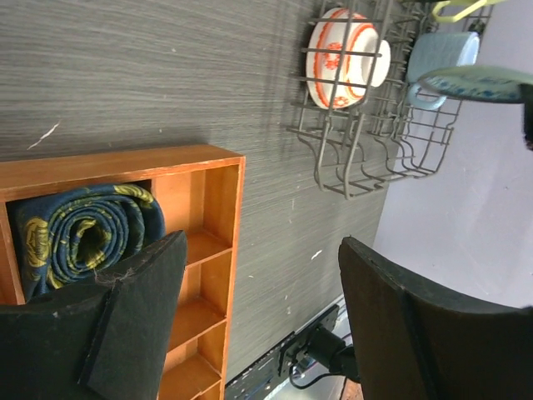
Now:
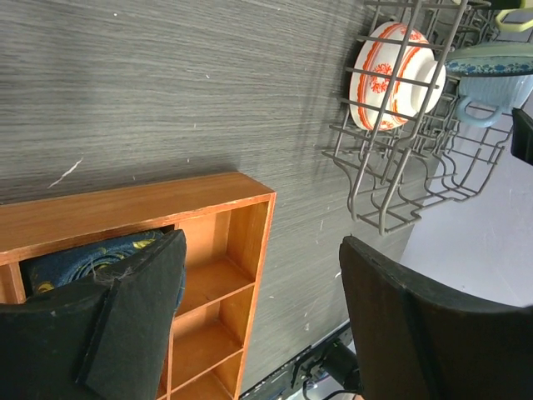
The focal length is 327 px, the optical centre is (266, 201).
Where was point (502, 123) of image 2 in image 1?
[449, 107]
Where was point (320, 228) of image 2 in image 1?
[292, 207]
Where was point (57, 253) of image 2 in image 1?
[42, 197]
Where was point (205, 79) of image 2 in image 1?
[171, 53]
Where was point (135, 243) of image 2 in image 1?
[116, 187]
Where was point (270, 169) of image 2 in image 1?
[239, 144]
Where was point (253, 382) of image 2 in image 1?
[240, 369]
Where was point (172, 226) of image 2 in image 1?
[149, 181]
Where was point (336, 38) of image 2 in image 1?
[290, 22]
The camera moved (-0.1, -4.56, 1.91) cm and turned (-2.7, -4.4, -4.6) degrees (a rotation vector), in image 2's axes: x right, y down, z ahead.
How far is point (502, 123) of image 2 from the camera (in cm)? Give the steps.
Same point in image 1: (449, 107)
Lens distortion: small
Without the rotation = (449, 107) rotated by (2.7, 4.4, 4.6) degrees = (495, 102)
Disparity in y = 102 - 123 = -21 px
Pixels from centre = 102 - 201 = -99 px
Depth = (focal length * move down - pixels from centre * move ahead) / disparity = (327 * (-4.56) - (-99) * 1.91) / (-21) = (-1491.12 - (-189.09)) / (-21) = -1302.03 / (-21) = 62.0 cm
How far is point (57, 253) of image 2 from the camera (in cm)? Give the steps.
Same point in image 1: (42, 197)
Lens distortion: small
Without the rotation = (42, 197) rotated by (2.7, 4.4, 4.6) degrees = (78, 166)
Disparity in y = 166 - 253 = -87 px
Pixels from centre = 166 - 201 = -35 px
Depth = (focal length * move down - pixels from centre * move ahead) / disparity = (327 * (-4.56) - (-35) * 1.91) / (-87) = (-1491.12 - (-66.85)) / (-87) = -1424.27 / (-87) = 16.4 cm
